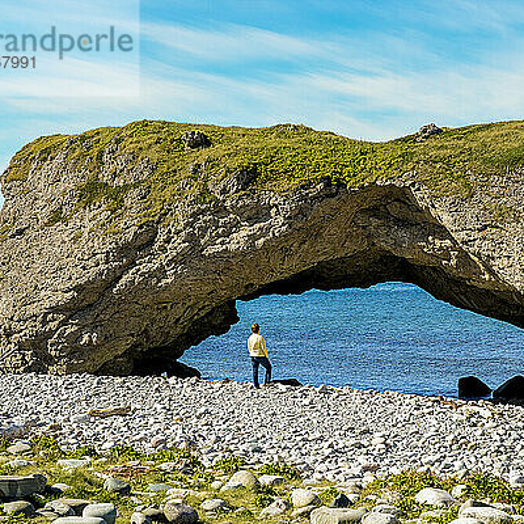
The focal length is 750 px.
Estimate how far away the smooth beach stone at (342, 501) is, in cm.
1225.0
